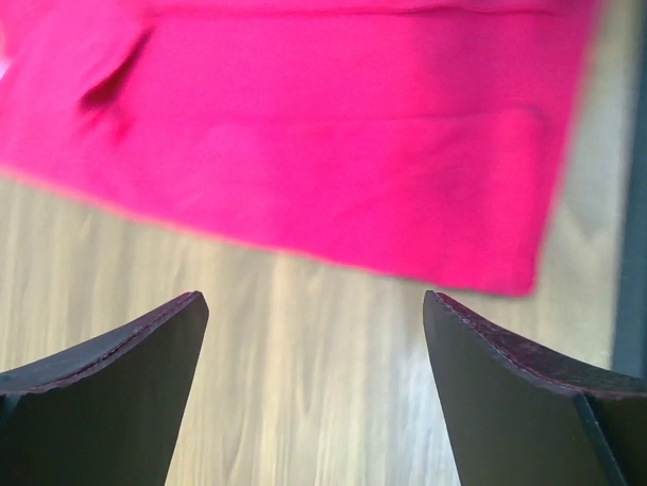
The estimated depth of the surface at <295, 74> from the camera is 318 mm.
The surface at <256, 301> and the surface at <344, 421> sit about 109 mm from each other.
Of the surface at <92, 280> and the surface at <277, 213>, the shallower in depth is the surface at <277, 213>.
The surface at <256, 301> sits 321 mm from the camera.
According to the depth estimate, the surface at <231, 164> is 339 mm from the camera.
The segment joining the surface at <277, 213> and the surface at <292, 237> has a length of 23 mm.
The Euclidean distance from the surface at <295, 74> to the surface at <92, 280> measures 286 mm.
